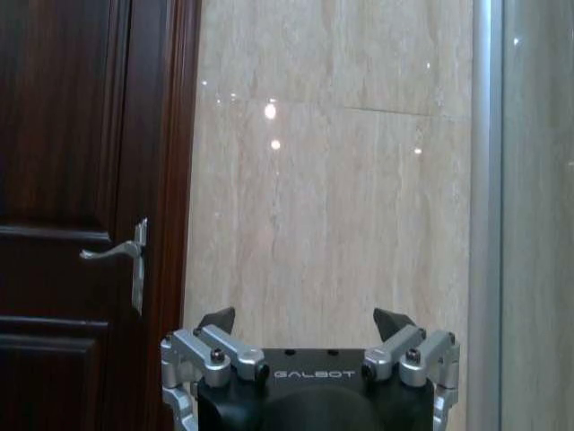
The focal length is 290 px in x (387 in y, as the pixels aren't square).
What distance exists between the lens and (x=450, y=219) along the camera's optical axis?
49.8cm

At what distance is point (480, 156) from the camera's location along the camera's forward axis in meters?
0.485

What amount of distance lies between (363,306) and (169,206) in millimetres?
343

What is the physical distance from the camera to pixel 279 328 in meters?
0.484

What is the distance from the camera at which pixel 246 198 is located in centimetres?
49.3

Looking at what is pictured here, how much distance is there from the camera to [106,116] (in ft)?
1.901

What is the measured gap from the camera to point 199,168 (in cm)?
49.2

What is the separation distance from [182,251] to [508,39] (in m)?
0.599

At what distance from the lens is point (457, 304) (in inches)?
19.37

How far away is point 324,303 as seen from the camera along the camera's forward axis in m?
0.489

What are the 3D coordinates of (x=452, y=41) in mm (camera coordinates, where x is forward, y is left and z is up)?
(516, -287, 240)

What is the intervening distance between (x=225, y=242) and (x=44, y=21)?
1.712 ft

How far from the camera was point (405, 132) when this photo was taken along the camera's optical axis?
0.506 m

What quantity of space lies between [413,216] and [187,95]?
1.348 ft

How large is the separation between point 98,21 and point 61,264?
36.9 centimetres

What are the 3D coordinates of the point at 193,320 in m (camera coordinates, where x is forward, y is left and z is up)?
(0.482, 0.163, -0.123)

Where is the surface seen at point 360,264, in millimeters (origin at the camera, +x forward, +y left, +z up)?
(493, -116, -55)

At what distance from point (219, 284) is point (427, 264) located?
0.353 metres
